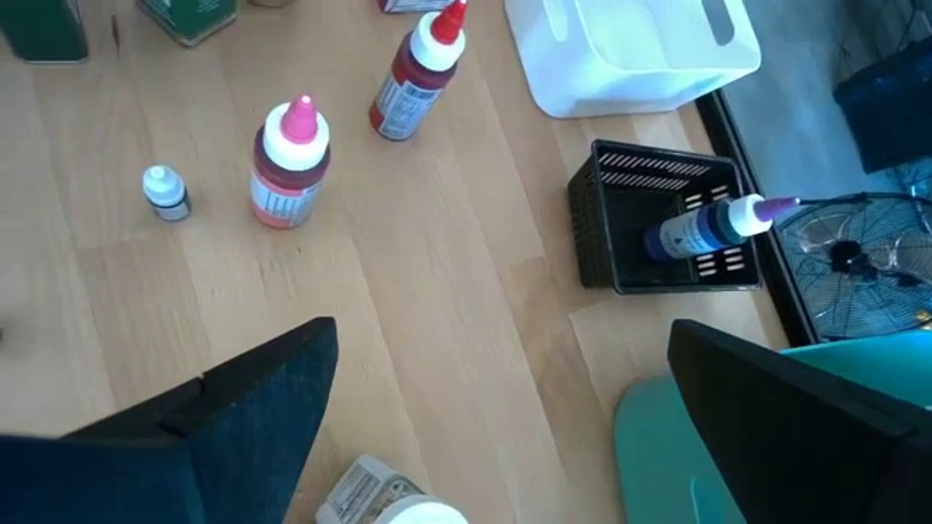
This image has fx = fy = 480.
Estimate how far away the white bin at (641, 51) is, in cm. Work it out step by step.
Real size ≈ 21.0 cm
Opposite edges: (519, 59), (760, 59)
Apparent size = 760 - 519 = 241 px
Depth = focal length × real size / apparent size = 480 × 21.0 / 241 = 41.8 cm
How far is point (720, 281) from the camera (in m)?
0.40
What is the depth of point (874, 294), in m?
1.40
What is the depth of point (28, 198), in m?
0.24
